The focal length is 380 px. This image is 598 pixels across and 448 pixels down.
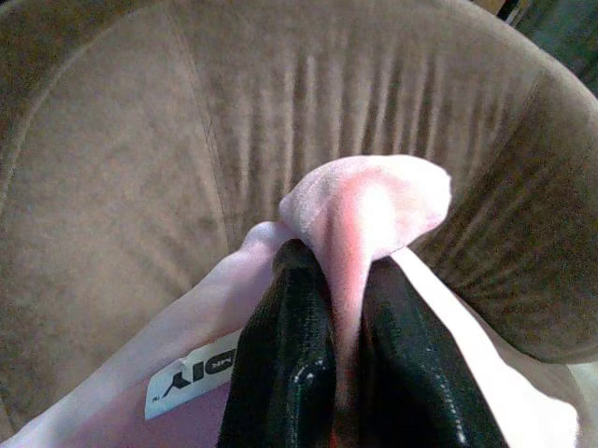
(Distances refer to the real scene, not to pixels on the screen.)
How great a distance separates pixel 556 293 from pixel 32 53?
2.088ft

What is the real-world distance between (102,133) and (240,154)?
5.87 inches

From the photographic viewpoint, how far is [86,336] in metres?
0.299

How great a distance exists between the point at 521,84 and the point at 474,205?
168mm

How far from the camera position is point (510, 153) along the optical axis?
501 millimetres

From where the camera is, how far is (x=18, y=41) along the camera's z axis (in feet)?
0.952

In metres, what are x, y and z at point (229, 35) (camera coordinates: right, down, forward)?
(-0.068, -0.185, 0.377)

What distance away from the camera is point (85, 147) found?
11.64 inches

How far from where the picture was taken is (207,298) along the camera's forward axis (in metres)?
0.124

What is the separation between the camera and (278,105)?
1.379ft

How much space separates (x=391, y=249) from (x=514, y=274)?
0.554 meters

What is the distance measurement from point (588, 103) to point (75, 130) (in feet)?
1.961

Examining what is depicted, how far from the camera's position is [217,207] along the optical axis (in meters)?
0.436

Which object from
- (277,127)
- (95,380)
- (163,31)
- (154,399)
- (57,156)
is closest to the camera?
(154,399)

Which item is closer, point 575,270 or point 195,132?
point 195,132

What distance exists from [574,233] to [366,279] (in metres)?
0.537

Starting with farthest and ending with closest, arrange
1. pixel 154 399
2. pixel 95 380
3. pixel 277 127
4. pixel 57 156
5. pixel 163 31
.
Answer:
pixel 277 127 → pixel 163 31 → pixel 57 156 → pixel 95 380 → pixel 154 399

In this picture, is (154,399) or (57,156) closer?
(154,399)

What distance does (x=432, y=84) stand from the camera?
47.5cm

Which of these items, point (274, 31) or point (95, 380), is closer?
point (95, 380)

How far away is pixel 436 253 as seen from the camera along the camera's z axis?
59.4cm

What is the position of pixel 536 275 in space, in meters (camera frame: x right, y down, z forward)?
(0.330, 0.075, 0.522)

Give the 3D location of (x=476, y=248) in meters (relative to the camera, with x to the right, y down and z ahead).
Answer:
(0.265, 0.040, 0.559)
